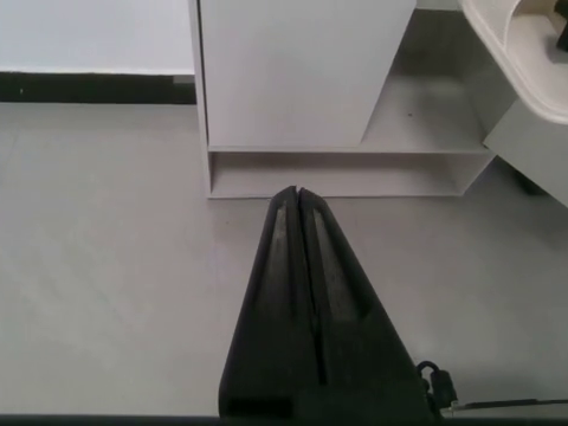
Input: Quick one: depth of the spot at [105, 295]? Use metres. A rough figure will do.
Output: 0.50 meters.
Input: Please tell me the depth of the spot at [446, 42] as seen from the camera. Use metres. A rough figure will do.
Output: 0.62 meters.
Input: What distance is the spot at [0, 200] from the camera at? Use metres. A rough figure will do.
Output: 0.55 meters.
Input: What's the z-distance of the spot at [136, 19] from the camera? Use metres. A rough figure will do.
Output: 0.57 meters.
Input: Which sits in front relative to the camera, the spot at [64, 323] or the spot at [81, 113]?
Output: The spot at [64, 323].
